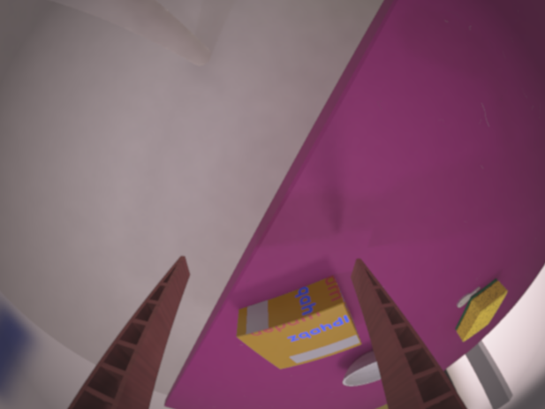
Between the key @ (465, 298) and the box @ (299, 325), which is nearer the lens? Answer: The box.
Is the sponge @ (480, 309) in front of the bowl @ (363, 374), as seen from the camera? Answer yes or no. Answer: Yes.
What is the distance between the camera and the point at (332, 380)? (Unit: centimetres) Answer: 29.5 cm.
Let me know the depth of the point at (350, 238). (Unit: centimetres) Answer: 15.7 cm.
